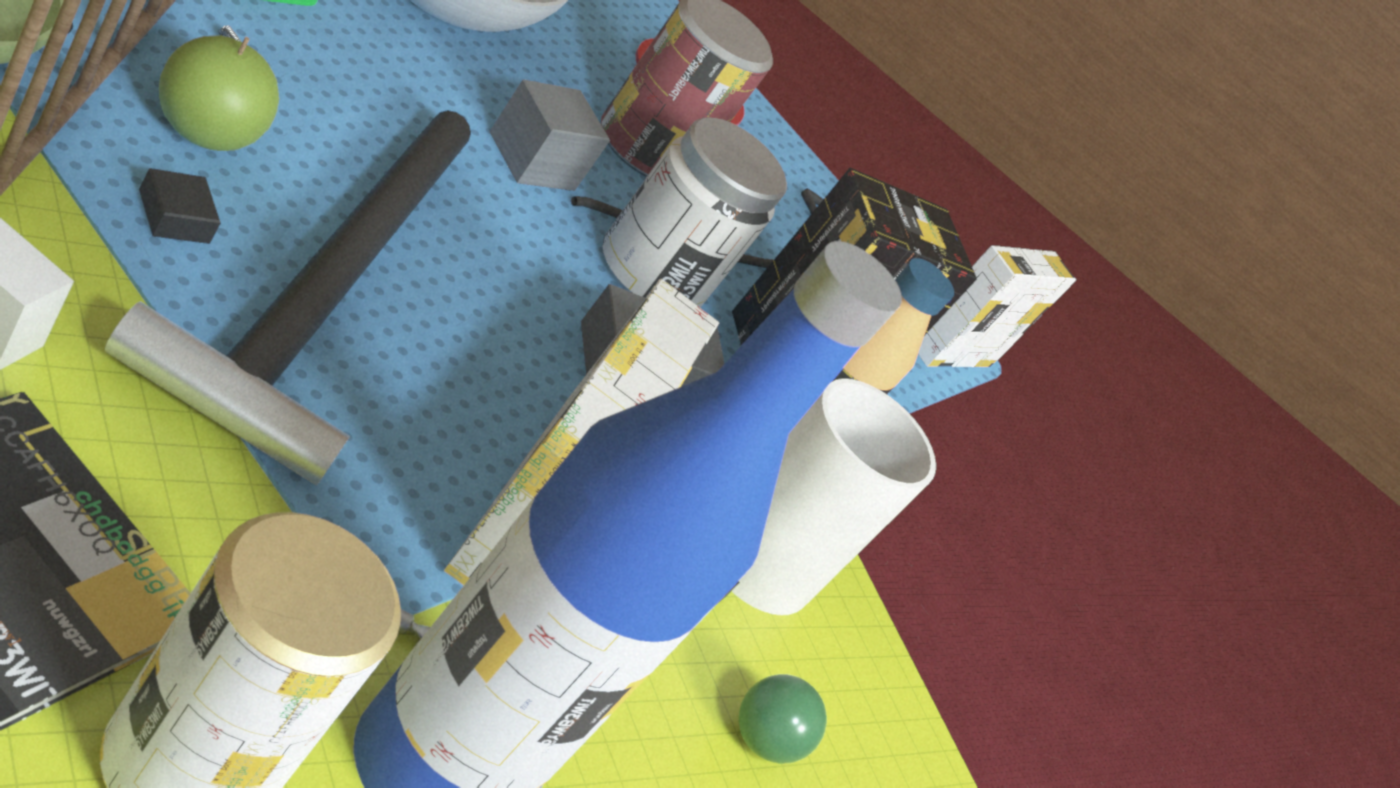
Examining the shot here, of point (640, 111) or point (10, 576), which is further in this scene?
point (640, 111)

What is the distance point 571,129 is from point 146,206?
0.283 metres

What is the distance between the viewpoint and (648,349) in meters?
0.778

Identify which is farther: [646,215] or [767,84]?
[767,84]

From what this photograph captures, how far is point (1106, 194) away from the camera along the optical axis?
327.4 centimetres

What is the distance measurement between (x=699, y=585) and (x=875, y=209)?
44.5cm

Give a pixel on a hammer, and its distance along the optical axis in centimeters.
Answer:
(288, 320), 75.6 centimeters

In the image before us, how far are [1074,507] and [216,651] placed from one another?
2.169m

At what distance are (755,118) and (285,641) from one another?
2.653 ft

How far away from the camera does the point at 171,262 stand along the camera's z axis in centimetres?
77.5

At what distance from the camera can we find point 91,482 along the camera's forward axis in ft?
2.144

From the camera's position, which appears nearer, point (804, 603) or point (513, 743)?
point (513, 743)

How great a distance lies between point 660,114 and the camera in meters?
1.055

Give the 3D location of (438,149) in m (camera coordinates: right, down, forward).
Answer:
(-0.151, -0.142, 0.923)

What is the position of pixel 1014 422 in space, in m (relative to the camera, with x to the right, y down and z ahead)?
(0.518, 0.047, 2.627)

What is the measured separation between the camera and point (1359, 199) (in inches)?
122.04

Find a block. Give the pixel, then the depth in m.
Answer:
(548,135), 0.969 m

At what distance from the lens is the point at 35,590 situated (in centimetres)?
60.6

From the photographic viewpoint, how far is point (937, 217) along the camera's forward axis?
983mm
